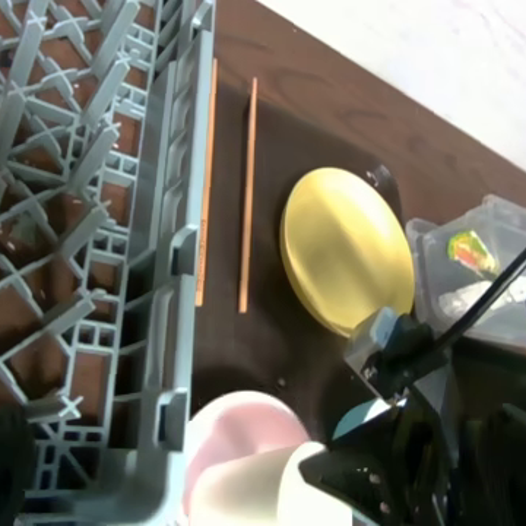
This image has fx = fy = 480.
Q1. How much left-right adjustment before the fingers are lined up with the yellow plate at (342,238)? Use cm. Digits only. Positive means right.
A1. 9.6

Q2. How much approach distance remains between the fingertips and the yellow plate at (342,238)? Use cm. Digits only.
A2. 38.8

